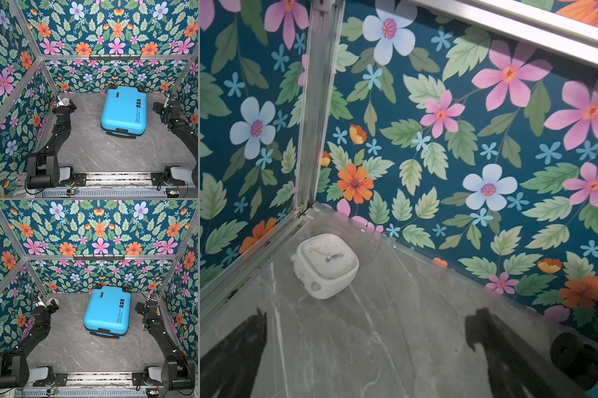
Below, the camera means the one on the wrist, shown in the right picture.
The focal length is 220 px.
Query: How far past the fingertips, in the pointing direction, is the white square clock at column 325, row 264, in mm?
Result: 216mm
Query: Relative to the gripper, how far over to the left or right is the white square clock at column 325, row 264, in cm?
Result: Left 7.5cm
